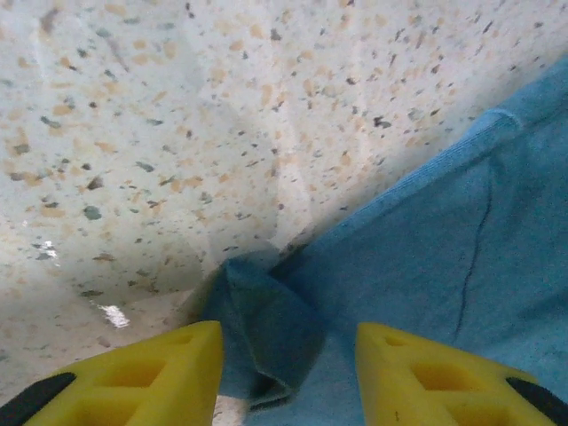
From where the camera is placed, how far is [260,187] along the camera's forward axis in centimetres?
9.0

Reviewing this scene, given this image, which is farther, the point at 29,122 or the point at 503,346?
the point at 503,346

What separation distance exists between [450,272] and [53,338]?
0.463ft

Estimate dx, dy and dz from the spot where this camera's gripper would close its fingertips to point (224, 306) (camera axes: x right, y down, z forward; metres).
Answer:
(-0.018, -0.007, 0.006)

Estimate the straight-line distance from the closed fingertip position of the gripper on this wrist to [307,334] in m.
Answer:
0.028

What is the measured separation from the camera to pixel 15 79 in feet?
0.197

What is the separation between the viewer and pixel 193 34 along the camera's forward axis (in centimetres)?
6.7

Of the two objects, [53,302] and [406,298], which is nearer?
[53,302]

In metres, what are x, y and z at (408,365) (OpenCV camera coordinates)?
(0.025, 0.030, 0.068)

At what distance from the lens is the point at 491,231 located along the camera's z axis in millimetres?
140

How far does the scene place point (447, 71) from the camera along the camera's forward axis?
0.313ft

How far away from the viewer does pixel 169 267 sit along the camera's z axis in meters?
0.091

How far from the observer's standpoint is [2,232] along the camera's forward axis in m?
0.071

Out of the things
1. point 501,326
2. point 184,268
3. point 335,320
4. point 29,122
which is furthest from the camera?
point 501,326

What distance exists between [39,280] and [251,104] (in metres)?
0.064

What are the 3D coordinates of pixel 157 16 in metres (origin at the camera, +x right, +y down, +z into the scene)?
(-0.023, -0.036, 0.064)

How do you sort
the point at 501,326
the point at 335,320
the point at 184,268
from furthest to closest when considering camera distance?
the point at 501,326
the point at 335,320
the point at 184,268

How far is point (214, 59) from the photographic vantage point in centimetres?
7.1

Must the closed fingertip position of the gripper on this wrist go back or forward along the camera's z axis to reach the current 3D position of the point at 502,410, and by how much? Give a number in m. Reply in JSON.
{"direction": "back", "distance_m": 0.038}

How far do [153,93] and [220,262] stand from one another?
0.048m

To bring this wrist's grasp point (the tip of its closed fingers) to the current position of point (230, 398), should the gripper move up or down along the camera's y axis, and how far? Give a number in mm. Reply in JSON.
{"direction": "down", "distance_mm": 36}

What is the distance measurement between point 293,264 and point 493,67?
83mm

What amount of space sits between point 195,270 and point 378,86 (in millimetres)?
69

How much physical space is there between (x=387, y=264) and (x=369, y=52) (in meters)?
0.070

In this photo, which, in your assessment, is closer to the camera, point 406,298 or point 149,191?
point 149,191

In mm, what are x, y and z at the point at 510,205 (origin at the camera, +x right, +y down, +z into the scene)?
(90, -3, 136)

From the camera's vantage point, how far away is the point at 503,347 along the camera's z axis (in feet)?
0.696
